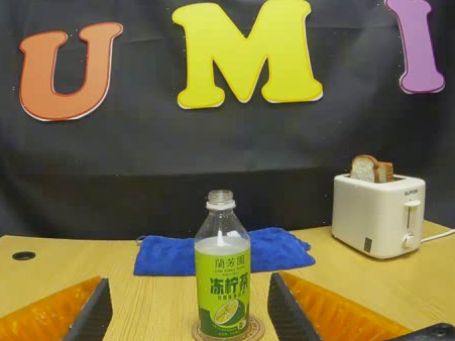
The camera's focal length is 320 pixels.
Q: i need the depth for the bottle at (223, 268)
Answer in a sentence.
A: The distance between the lens and the bottle at (223, 268) is 28.5cm.
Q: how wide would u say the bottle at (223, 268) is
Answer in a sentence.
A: Width-wise, the bottle at (223, 268) comes in at 5.3cm.
